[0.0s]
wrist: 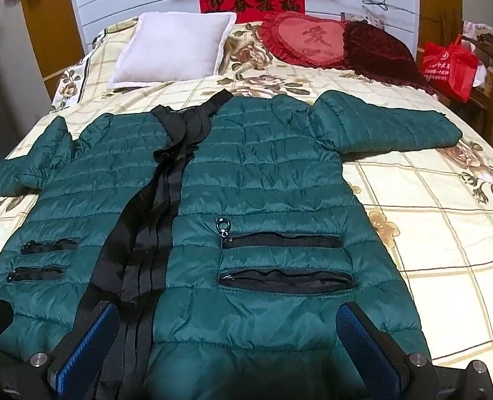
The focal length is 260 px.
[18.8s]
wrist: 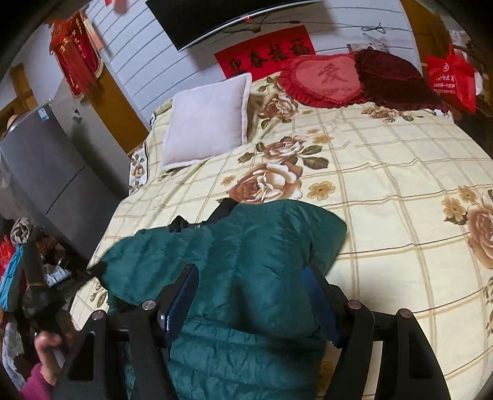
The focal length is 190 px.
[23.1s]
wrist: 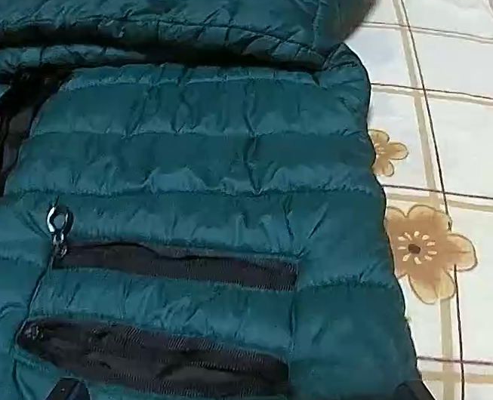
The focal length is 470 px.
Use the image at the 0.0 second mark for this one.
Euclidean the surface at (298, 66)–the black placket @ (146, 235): 40.8 inches.
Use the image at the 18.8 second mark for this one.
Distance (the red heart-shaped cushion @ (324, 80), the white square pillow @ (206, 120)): 22.0 inches.
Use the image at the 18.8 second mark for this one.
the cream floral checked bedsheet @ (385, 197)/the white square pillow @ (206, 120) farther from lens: The white square pillow.
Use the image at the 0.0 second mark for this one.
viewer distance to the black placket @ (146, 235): 9.4 inches.
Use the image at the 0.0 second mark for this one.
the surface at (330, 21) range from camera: 38.2 inches.
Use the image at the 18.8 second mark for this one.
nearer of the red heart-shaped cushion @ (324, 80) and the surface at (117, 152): The red heart-shaped cushion @ (324, 80).
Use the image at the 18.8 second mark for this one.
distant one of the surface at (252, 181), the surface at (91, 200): The surface at (91, 200).
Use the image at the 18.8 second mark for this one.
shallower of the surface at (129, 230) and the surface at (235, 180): The surface at (235, 180).
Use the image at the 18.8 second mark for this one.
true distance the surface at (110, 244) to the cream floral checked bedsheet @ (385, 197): 32.9 inches.
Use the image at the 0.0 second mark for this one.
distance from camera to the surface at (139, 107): 24.5 inches.
